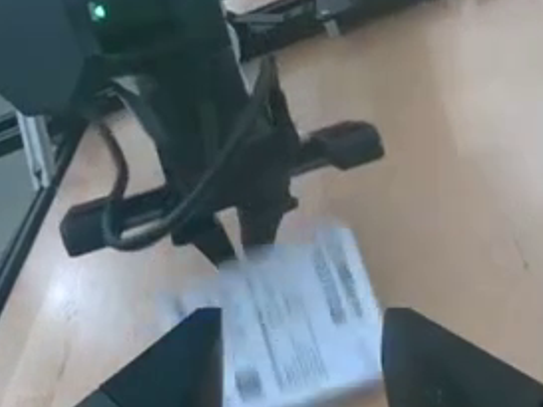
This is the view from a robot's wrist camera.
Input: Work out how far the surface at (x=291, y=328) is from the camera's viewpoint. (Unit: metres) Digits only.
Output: 0.345
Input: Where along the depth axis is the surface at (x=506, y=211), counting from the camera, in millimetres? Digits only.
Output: 369
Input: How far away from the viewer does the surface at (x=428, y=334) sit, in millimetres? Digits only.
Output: 92
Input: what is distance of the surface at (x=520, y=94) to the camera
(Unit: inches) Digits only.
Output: 17.3
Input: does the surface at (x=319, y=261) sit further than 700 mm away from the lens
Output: No
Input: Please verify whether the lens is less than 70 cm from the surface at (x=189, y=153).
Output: Yes
